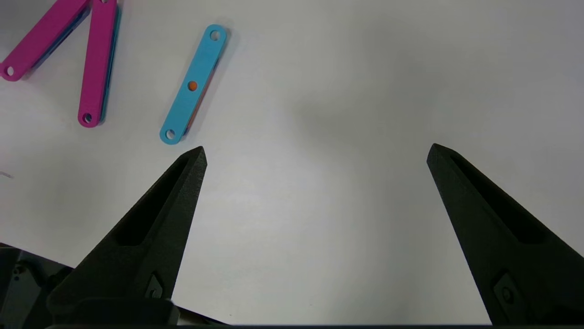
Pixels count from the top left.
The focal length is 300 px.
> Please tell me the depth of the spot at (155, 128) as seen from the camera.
Approx. 11.6 inches.
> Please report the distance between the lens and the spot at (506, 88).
Approx. 10.8 inches.
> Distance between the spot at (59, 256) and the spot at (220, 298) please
Approx. 7.0 inches.
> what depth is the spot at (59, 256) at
Approx. 12.4 inches.
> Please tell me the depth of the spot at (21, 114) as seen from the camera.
Approx. 11.7 inches.
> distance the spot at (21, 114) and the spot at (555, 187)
Approx. 21.0 inches.
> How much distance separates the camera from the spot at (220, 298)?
Approx. 12.3 inches.
